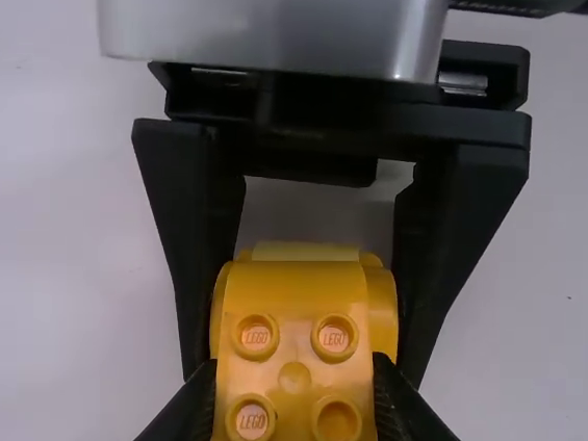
lens-to-point (381, 409) distance: 2.9 inches.
distance from camera to the yellow assembly at (294, 377): 3.1 inches.
closer to camera (point (209, 62) vs point (108, 124)): Point (209, 62).
point (114, 192) range from camera: 7.1 inches.
camera depth of point (259, 124): 4.0 inches.
